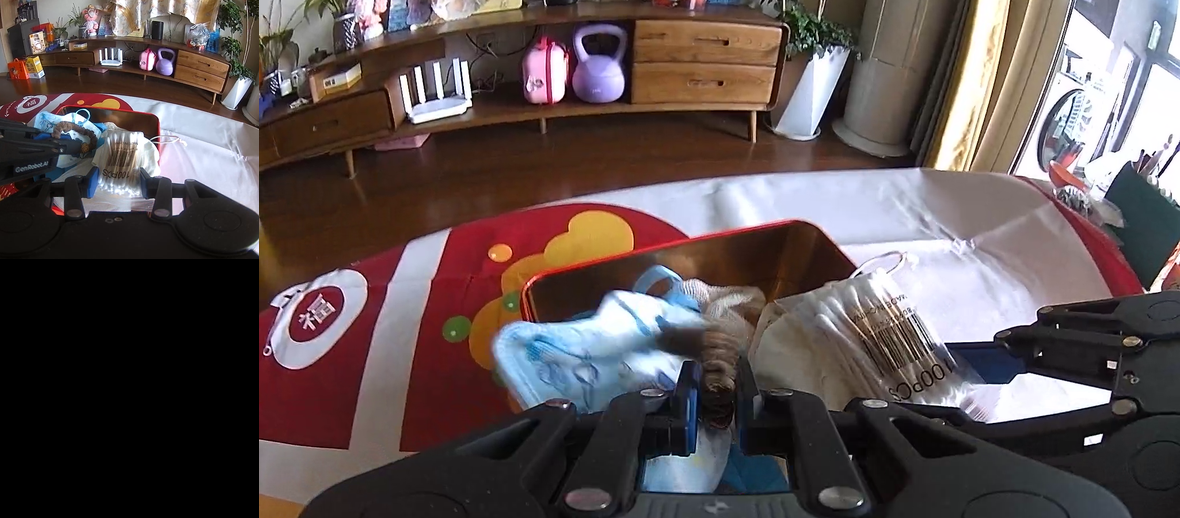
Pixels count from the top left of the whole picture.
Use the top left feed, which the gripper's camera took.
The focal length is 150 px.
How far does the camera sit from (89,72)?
1716 millimetres

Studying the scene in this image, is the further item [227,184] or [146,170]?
[227,184]

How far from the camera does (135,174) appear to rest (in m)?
0.129

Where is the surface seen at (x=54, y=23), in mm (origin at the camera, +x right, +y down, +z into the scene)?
(-1023, -1535, 1512)

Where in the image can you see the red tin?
(157,128)

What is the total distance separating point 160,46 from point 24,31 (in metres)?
1.857

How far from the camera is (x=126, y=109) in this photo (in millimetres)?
364

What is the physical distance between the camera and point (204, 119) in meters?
0.347

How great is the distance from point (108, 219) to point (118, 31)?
1716 mm

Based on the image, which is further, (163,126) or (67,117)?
(163,126)

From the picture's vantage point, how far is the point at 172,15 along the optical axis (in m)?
1.162

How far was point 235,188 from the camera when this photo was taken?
0.208 m

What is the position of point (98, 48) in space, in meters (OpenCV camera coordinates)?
(-0.316, -0.877, 1.421)

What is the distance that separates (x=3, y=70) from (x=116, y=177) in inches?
128.01

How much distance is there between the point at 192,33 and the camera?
109.6cm

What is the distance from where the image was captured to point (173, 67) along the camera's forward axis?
128.8 cm

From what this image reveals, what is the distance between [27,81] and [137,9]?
1715 mm

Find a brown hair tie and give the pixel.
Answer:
(74, 135)

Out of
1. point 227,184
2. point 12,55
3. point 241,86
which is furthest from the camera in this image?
point 12,55
